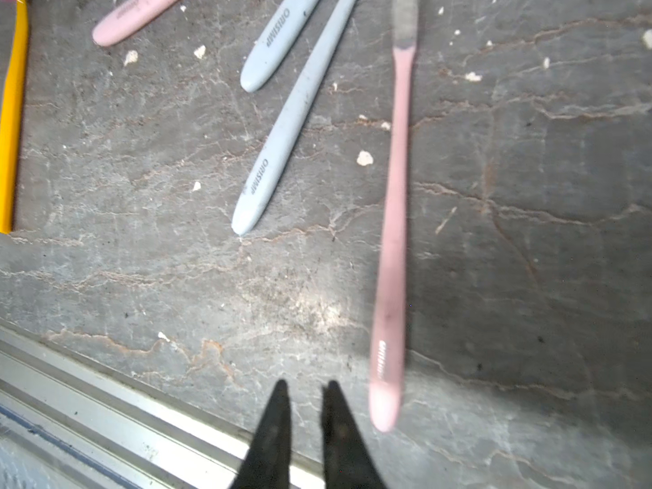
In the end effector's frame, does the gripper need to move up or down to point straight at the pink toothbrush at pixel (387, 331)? Down.
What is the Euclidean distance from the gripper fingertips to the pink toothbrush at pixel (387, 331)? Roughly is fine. 63 mm.
